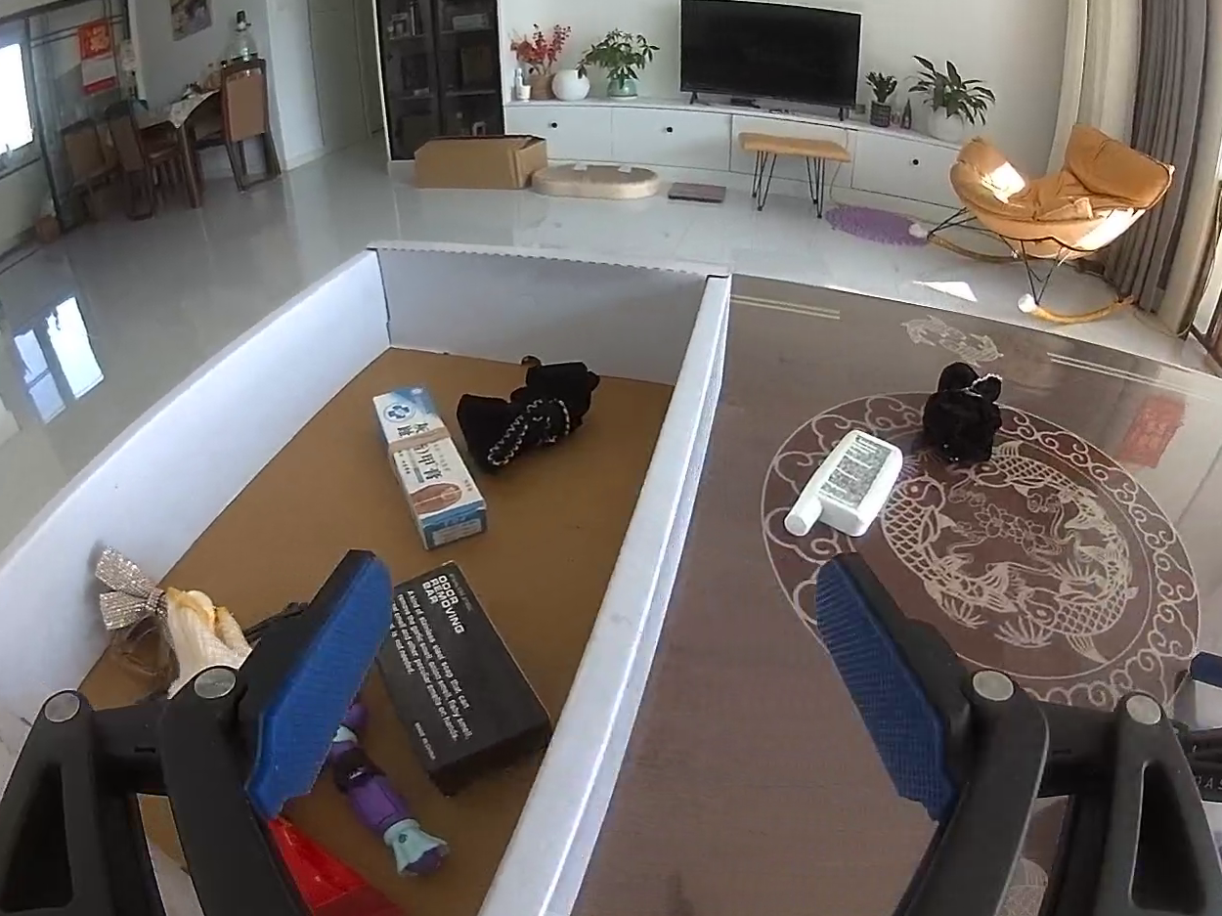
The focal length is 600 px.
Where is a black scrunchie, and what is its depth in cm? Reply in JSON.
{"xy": [961, 409], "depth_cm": 39.3}
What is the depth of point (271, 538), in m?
0.340
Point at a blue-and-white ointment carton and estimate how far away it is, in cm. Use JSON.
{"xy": [430, 477], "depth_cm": 35.4}
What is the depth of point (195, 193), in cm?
324.1
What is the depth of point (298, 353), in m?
0.407
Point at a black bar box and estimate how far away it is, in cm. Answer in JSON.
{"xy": [458, 673], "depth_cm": 23.6}
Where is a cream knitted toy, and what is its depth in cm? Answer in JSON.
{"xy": [198, 629], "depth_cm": 20.9}
